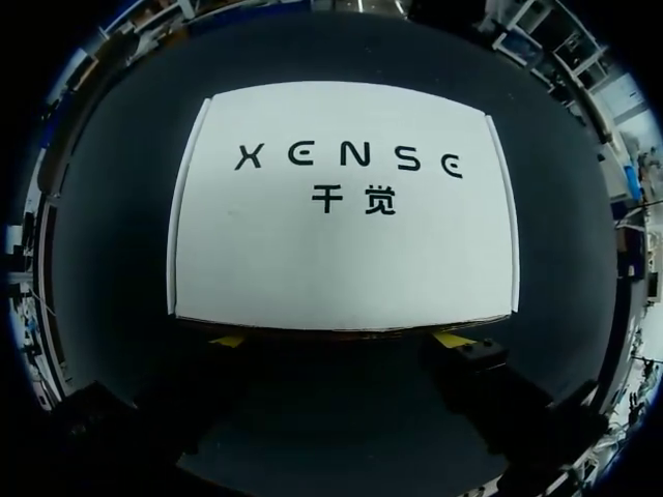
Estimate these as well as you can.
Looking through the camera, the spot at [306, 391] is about 5.2 in away.
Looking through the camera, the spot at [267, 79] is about 5.8 in away.
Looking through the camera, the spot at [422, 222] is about 3.8 in away.
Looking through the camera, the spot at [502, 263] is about 4.0 in away.
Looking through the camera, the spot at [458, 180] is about 4.0 in away.
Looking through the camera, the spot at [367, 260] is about 3.7 in away.
